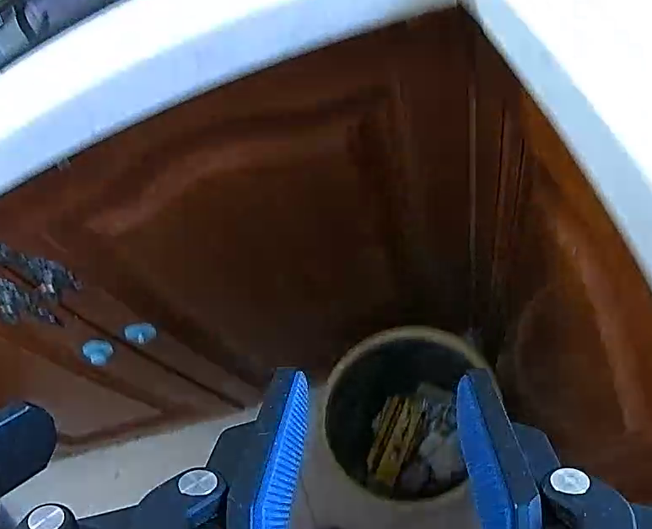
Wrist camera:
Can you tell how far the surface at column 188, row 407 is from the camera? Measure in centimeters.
Close to 94.6 cm.
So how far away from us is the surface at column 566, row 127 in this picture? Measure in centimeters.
I'd say 23.8 cm.
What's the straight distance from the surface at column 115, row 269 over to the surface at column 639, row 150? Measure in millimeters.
Just about 477 mm.
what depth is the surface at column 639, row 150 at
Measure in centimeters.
Somewhere near 19.4 cm.
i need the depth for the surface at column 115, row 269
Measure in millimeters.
513 mm.
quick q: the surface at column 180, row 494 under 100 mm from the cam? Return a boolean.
True
